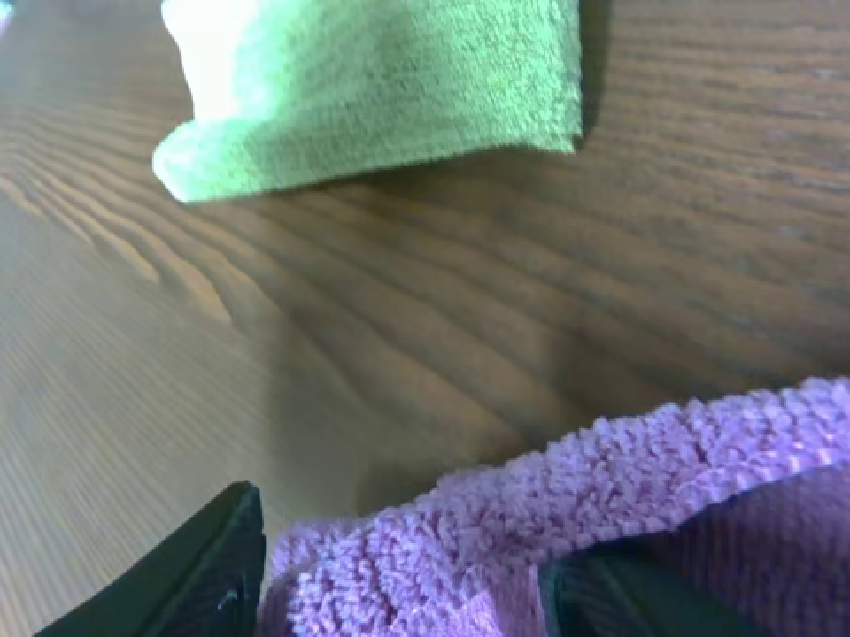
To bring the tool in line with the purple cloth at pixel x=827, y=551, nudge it right.
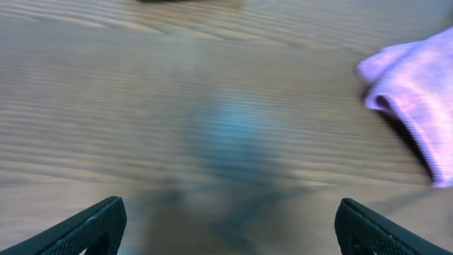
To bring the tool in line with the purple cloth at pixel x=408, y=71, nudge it right.
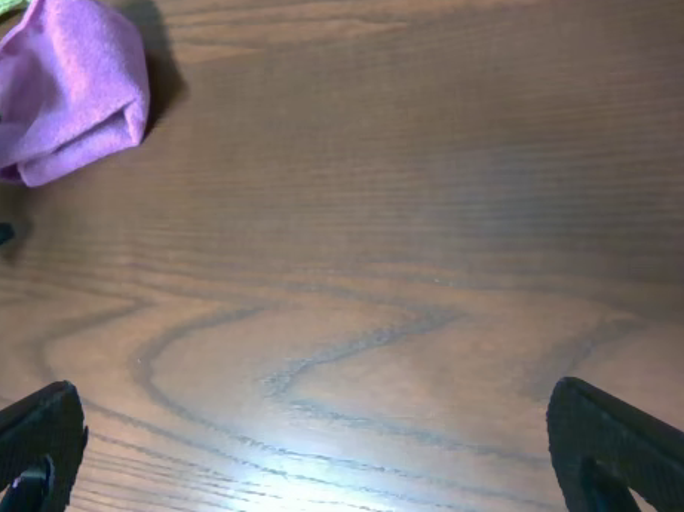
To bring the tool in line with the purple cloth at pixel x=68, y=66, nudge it left.
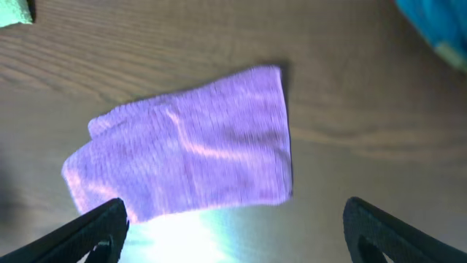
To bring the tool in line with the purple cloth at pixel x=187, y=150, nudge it left.
